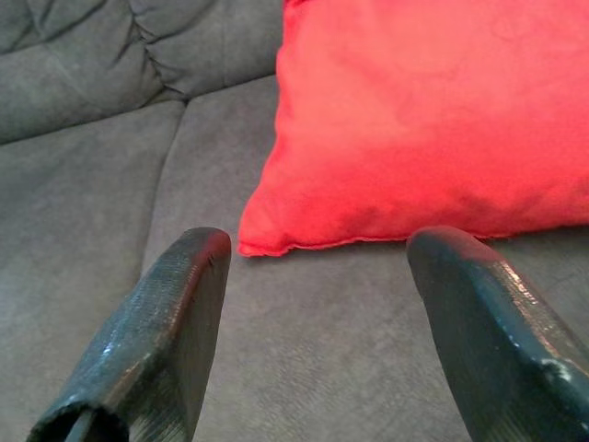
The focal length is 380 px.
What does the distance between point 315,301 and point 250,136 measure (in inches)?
8.86

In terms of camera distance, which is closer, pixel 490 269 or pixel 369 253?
pixel 490 269

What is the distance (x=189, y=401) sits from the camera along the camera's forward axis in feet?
0.221

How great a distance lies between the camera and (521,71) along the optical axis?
0.819ft

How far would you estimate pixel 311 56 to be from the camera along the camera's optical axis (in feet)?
1.058

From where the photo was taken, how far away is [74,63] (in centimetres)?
57.0

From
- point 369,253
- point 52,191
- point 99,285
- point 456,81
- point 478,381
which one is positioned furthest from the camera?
point 52,191

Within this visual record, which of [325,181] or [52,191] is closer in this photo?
[325,181]

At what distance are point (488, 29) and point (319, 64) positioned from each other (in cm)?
12.7

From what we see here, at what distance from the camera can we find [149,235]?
0.409 metres

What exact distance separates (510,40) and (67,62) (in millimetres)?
595

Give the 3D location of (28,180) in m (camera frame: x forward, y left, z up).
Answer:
(0.511, 0.365, 0.051)

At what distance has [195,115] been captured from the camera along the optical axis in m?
0.528

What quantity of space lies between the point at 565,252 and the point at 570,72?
130 mm

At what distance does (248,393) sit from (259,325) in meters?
0.053

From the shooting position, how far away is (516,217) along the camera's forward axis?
0.893ft

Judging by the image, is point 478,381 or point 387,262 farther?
point 387,262

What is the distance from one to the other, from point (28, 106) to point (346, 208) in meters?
0.583

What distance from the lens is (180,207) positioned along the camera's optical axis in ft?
1.357

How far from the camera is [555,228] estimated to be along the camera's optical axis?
0.291 meters

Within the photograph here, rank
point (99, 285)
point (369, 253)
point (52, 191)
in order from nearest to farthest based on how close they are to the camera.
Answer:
1. point (369, 253)
2. point (99, 285)
3. point (52, 191)

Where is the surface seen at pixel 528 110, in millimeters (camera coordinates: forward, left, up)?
(242, -152, 70)

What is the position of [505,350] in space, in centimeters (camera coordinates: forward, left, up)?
(6.1, -3.4, -2.2)
